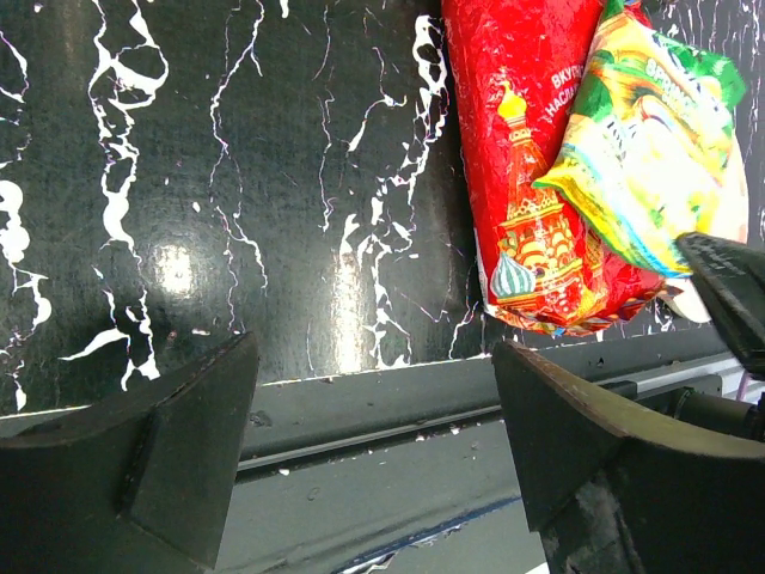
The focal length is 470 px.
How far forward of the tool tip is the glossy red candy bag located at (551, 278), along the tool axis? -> Roughly 96 millimetres.
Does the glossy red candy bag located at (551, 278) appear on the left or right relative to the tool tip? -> Right.
